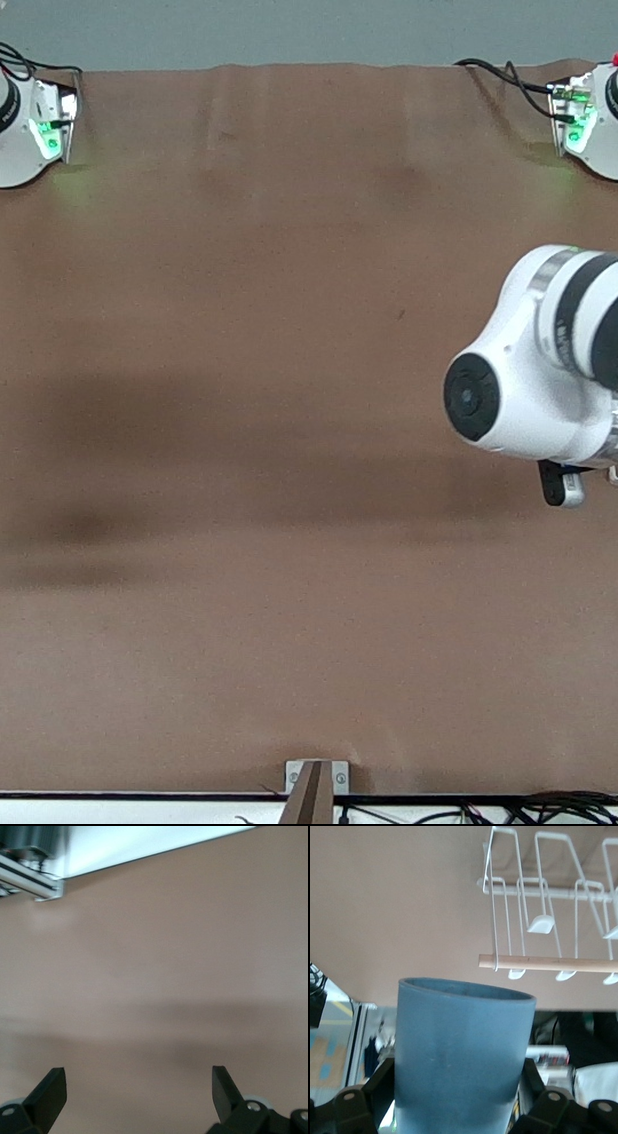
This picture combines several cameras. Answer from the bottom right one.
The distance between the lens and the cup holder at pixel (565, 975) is 12.8 inches.
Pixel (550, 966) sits 10.2 inches from the camera.
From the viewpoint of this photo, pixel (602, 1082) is 62.8 inches away.
